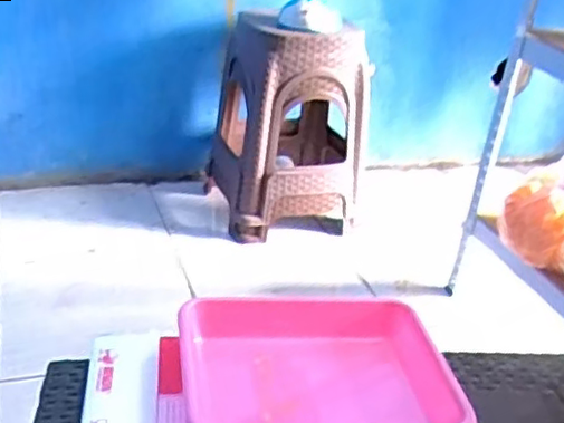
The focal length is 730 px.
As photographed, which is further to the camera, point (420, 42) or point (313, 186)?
point (420, 42)

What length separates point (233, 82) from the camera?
1917 millimetres

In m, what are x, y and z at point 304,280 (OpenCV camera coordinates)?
(0.052, 0.162, 1.715)

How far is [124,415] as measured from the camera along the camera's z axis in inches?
23.57

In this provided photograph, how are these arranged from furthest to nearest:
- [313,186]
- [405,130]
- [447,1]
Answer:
[405,130] > [447,1] > [313,186]

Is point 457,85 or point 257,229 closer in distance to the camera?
point 257,229

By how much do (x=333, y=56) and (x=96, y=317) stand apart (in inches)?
31.89

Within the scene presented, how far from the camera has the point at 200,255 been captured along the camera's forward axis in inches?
68.31

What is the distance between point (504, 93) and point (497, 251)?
32.5 cm

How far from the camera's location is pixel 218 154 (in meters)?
1.927

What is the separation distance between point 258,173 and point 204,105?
402 millimetres

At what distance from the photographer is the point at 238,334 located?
0.663 metres

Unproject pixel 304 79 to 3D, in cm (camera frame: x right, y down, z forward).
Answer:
(5.2, -31.0, 173.2)

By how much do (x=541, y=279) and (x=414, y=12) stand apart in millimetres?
1026

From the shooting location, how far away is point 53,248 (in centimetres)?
173.3

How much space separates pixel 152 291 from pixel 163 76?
0.703 m

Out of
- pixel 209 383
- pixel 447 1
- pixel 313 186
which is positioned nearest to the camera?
pixel 209 383

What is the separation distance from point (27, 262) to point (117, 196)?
412mm

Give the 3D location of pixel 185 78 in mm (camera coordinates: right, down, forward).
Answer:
(-267, -370, 2038)

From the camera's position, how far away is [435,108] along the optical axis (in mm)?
2297

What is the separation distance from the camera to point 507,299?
1541 mm

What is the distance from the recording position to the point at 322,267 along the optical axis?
1763 mm

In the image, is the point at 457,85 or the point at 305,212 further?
the point at 457,85
